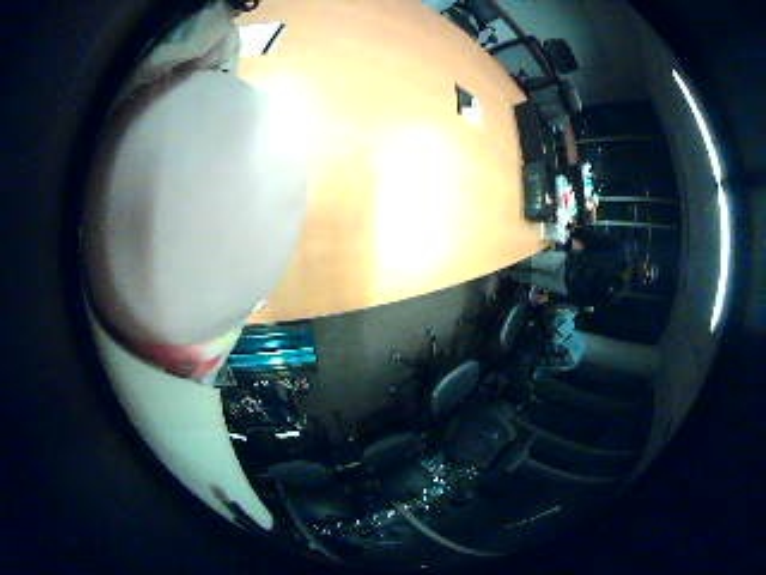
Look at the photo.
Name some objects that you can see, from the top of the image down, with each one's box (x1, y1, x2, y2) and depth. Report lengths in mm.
1. black office chair: [498, 302, 529, 352]; 1551 mm
2. black office chair: [431, 359, 481, 422]; 1088 mm

